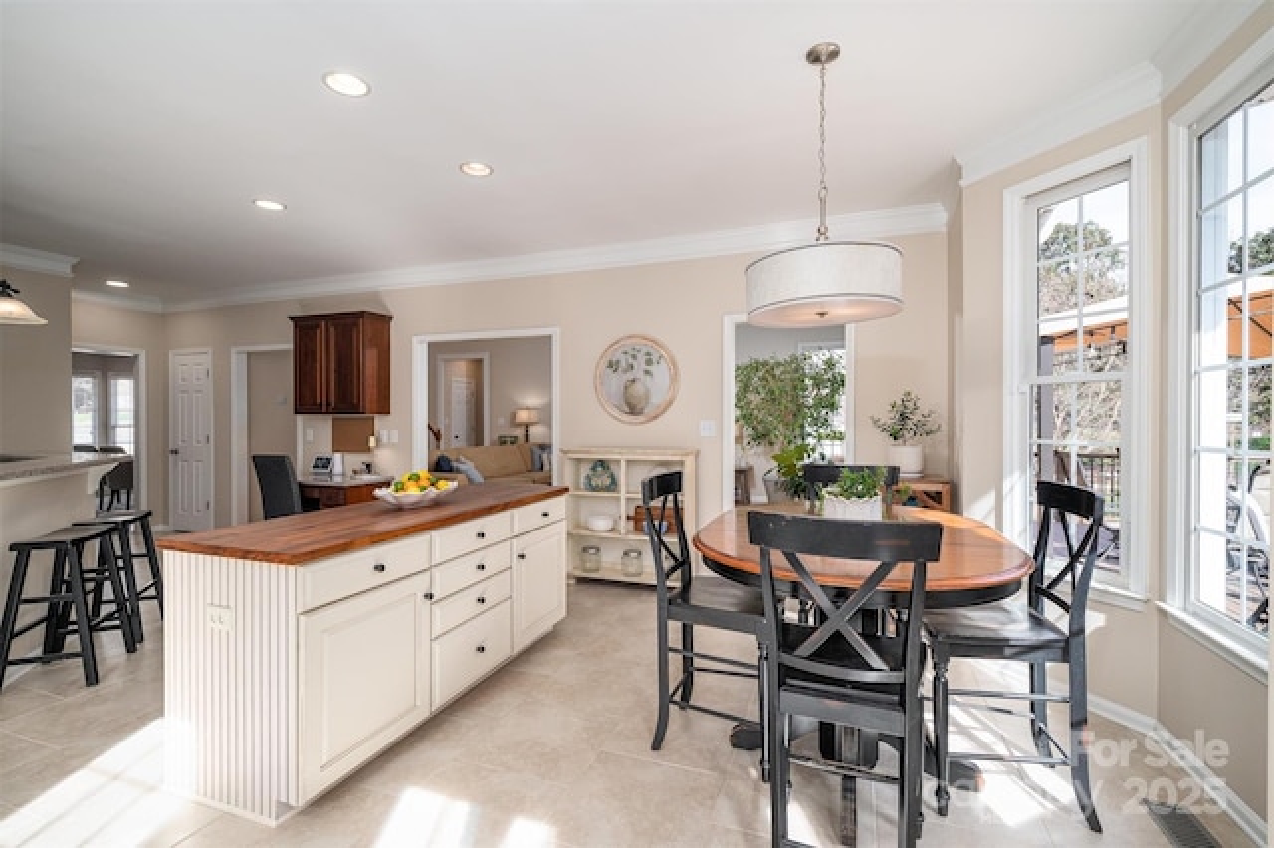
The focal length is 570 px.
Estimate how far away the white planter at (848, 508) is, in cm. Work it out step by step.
Edge pixels: (821, 508), (883, 508)
Actual size ≈ 23.6 cm
Size in pixels = 883 − 821 = 62 px
Distance = focal length × actual size ÷ size in pixels = 570 × 23.6 ÷ 62 = 217.0 cm
